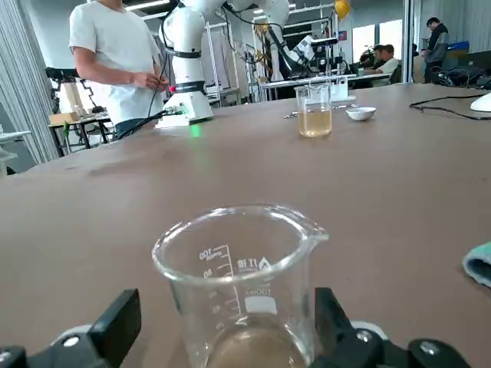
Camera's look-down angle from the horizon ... 19°
